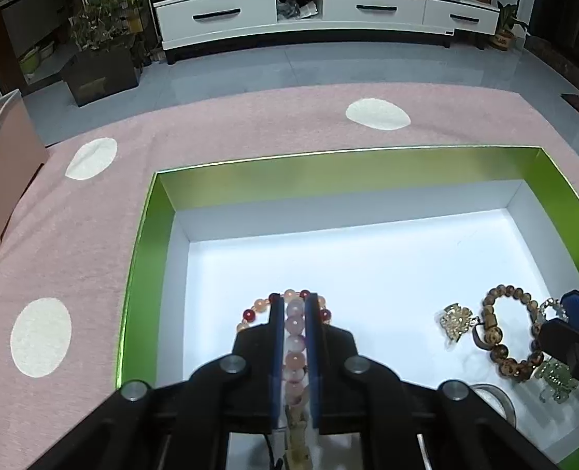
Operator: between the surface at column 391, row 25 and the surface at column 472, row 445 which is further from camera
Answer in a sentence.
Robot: In this photo, of the surface at column 391, row 25 and the surface at column 472, row 445, the more distant one is the surface at column 391, row 25.
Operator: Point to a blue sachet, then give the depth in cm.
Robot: I don't see any blue sachet in this image.
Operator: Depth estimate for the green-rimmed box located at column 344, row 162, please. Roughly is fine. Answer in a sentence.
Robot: The camera is separated from the green-rimmed box located at column 344, row 162 by 18 cm.
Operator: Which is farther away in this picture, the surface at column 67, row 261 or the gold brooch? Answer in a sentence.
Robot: Measured from the camera, the farther of the surface at column 67, row 261 and the gold brooch is the surface at column 67, row 261.
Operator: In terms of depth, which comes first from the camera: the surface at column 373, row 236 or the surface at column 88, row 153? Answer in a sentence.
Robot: Measured from the camera, the closer of the surface at column 373, row 236 and the surface at column 88, row 153 is the surface at column 373, row 236.
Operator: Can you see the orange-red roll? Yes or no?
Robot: no
